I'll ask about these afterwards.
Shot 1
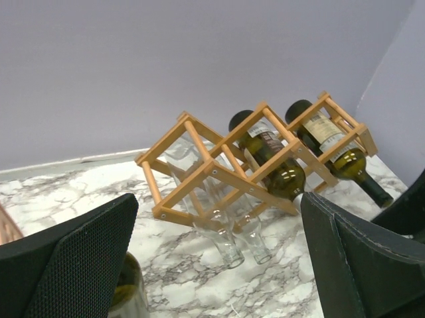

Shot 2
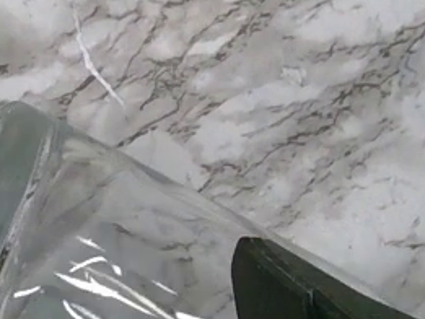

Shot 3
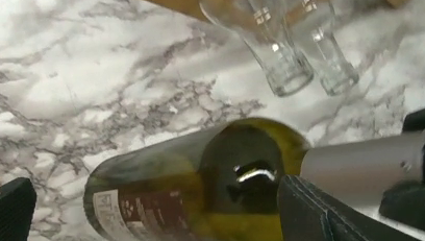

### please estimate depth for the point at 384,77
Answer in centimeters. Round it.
~48 centimeters

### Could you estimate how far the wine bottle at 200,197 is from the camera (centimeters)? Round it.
~22 centimeters

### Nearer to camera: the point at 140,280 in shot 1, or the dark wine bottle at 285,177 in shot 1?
the point at 140,280 in shot 1

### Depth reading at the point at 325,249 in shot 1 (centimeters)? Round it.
~11 centimeters

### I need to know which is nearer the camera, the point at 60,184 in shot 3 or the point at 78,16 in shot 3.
the point at 60,184 in shot 3

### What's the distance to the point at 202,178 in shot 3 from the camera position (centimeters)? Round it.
~22 centimeters

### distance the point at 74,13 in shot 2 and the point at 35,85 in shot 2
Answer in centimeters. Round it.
~3 centimeters

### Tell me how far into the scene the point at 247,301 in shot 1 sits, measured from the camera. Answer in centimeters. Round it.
~50 centimeters

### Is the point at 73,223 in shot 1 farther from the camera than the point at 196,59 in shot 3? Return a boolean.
false

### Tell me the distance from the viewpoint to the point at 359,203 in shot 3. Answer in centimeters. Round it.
~18 centimeters

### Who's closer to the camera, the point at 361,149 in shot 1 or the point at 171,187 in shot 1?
the point at 361,149 in shot 1

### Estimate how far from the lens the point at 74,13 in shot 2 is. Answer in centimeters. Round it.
~26 centimeters

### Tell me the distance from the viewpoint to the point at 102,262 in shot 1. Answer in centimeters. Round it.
~11 centimeters

